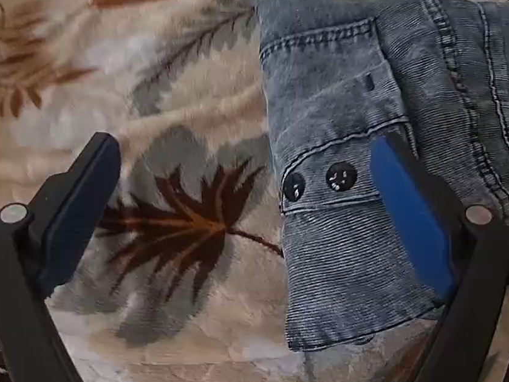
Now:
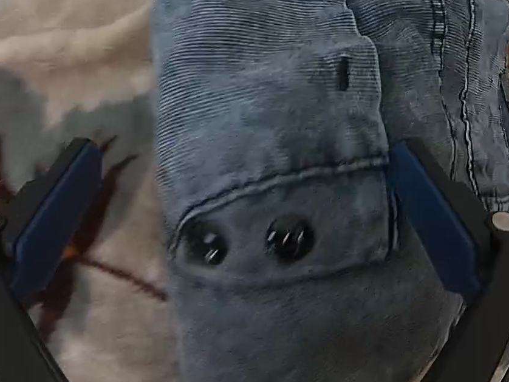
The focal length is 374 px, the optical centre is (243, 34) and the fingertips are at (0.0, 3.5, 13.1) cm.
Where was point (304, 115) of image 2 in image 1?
[346, 108]
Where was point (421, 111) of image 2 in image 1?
[433, 94]
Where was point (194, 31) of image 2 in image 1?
[283, 81]
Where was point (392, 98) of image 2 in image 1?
[410, 91]
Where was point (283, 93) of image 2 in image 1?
[331, 99]
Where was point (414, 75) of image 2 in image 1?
[426, 73]
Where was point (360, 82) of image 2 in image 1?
[381, 84]
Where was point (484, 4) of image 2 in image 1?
[500, 11]
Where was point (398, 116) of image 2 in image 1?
[416, 100]
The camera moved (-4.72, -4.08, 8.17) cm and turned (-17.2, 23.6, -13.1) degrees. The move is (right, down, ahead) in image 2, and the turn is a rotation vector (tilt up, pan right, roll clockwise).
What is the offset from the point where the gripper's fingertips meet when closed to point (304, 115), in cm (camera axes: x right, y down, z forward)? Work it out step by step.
Match in image 1: (346, 108)
Lens distortion: small
Without the rotation = (346, 108) rotated by (17.2, -23.6, 13.1) degrees = (183, -3)
Shift in x = 183 - 304 = -121 px
Pixels from centre = 183 - 243 = -60 px
Depth = (focal length * move right - pixels from centre * move ahead) / shift = (374 * (-4.72) - (-60) * 8.17) / (-121) = (-1765.28 - (-490.2)) / (-121) = -1275.08 / (-121) = 10.5 cm
Right of the camera = (x - centre x) * depth / focal length = (304 - 243) * 10.5 / 374 = 1.7 cm
Down from the camera = (y - centre y) * depth / focal length = (115 - 34) * 10.5 / 374 = 2.3 cm
Offset = (right, down, depth) - fingertips = (1.7, 2.3, 10.5) - (0.0, 3.5, 13.1) = (1.7, -1.2, -2.6) cm
Between the fingers? maybe
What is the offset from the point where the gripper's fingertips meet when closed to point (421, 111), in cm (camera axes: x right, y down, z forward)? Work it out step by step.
Match in image 1: (433, 94)
Lens distortion: significant, but it mostly cancels in the depth
Without the rotation = (433, 94) rotated by (17.2, -23.6, 13.1) degrees = (260, 0)
Shift in x = 260 - 421 = -161 px
Pixels from centre = 260 - 243 = 17 px
Depth = (focal length * move right - pixels from centre * move ahead) / shift = (374 * (-4.72) - 17 * 8.17) / (-161) = (-1765.28 - 138.89) / (-161) = -1904.17 / (-161) = 11.8 cm
Right of the camera ≈ 6.2 cm
Down from the camera ≈ 2.7 cm
Offset = (right, down, depth) - fingertips = (6.2, 2.7, 11.8) - (0.0, 3.5, 13.1) = (6.2, -0.8, -1.3) cm
Between the fingers? no
